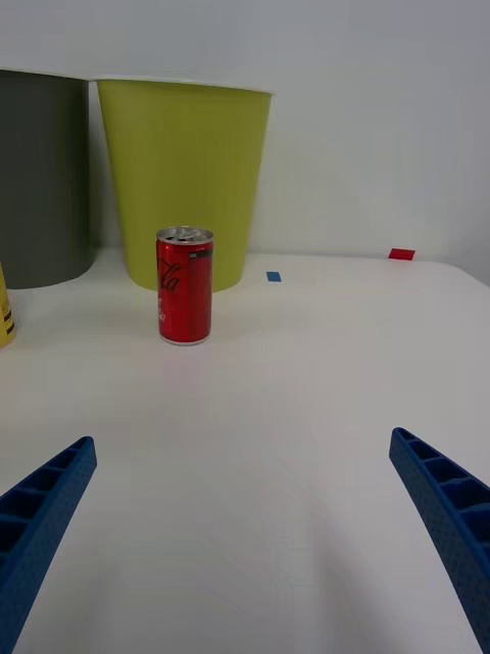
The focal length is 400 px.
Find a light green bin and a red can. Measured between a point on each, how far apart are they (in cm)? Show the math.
Light green bin: pixel (184, 174), depth ≈ 42.3 cm
Red can: pixel (185, 285), depth ≈ 35.9 cm
Gap in the image plane ≈ 12.6 cm
Depth gap = 42.3 - 35.9 = 6.4 cm
Straight-line distance = sqrt(gap in the image plane^2 + depth gap^2) = sqrt(12.6^2 + 6.4^2) = 14.1 cm
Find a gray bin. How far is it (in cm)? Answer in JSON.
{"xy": [41, 179], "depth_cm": 43.7}
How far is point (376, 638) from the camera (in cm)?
18.5
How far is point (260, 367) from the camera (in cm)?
37.4
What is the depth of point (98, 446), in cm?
27.5
